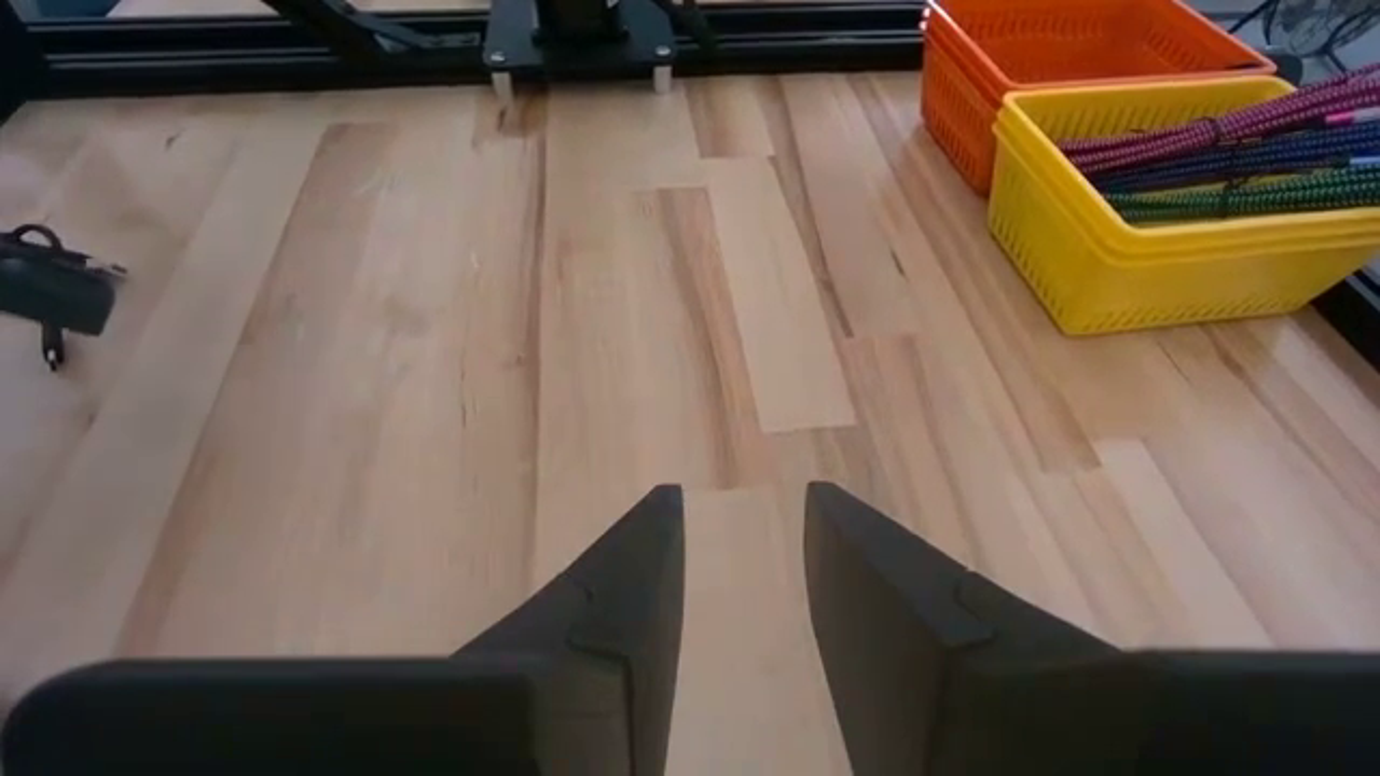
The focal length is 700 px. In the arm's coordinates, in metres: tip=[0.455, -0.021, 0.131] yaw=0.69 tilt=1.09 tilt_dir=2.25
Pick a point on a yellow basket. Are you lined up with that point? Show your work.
Yellow basket: at (1118, 276)
Spot straight below the gripper: (710, 757)
Error right in the picture ≈ 0.173 m
Error up in the picture ≈ 0.171 m
Picture right, in the arm's axes = (cos(yaw), sin(yaw)) = (cos(0.69), sin(0.69)) = (0.771, 0.637)
Picture up, in the arm's axes = (-sin(yaw), cos(yaw)) = (-0.637, 0.771)
Move = error right * picture right + error up * picture up = 0.173 * (0.771, 0.637) + 0.171 * (-0.637, 0.771) = (0.024, 0.242) m
Target = tip + move = (0.455, -0.021) + (0.024, 0.242) = (0.479, 0.221) m
Distance to move = sqrt(0.024^2 + 0.242^2) = 0.243 m
Lined up (within 0.02 m)? 0.243 >= 0.02, so no
